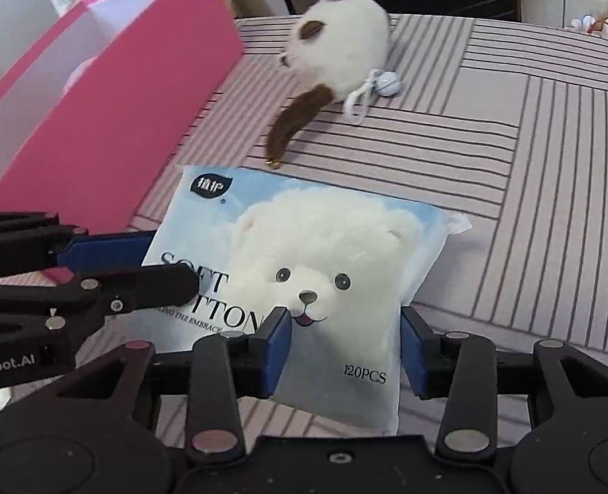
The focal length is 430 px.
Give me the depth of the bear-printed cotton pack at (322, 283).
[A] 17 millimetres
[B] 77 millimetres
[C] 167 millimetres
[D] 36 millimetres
C
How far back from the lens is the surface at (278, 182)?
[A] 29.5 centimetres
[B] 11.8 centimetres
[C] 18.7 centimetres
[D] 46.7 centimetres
C
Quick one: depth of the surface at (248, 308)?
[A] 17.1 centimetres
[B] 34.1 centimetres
A
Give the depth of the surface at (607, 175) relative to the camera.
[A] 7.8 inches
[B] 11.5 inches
A
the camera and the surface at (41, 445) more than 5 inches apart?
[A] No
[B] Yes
A
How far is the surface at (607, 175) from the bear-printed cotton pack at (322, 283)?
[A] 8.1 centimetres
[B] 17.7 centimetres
B
